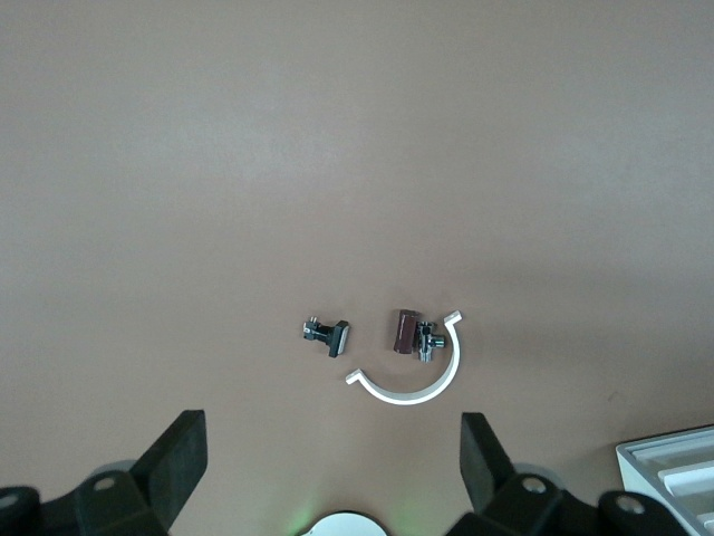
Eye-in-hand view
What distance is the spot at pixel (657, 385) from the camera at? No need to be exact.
~0.65 meters.

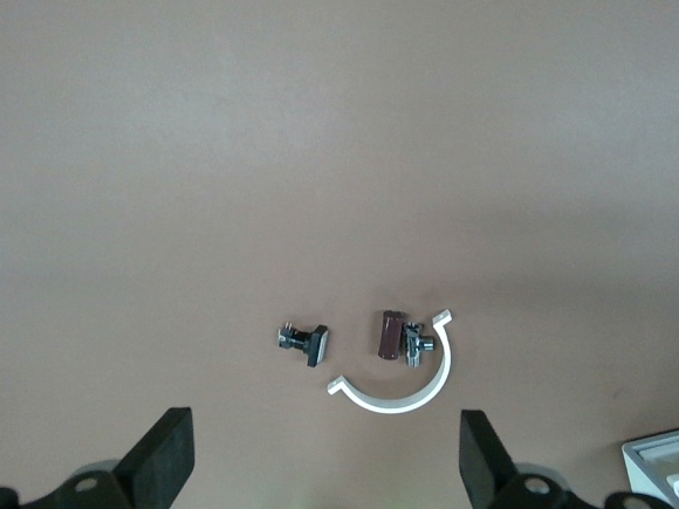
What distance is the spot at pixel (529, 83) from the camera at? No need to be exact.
~0.54 meters.

